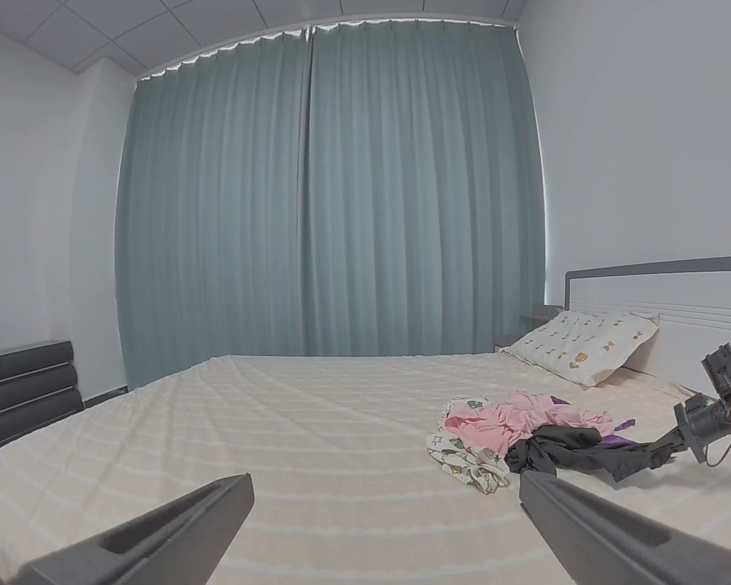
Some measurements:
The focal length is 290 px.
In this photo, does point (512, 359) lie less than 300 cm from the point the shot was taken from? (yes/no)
yes

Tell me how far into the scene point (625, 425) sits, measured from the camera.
~50.3 cm

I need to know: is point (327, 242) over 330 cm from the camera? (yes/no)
no

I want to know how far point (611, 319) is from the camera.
~94.1 cm

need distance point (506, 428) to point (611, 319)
~84.3 cm

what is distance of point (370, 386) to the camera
~101.2 cm

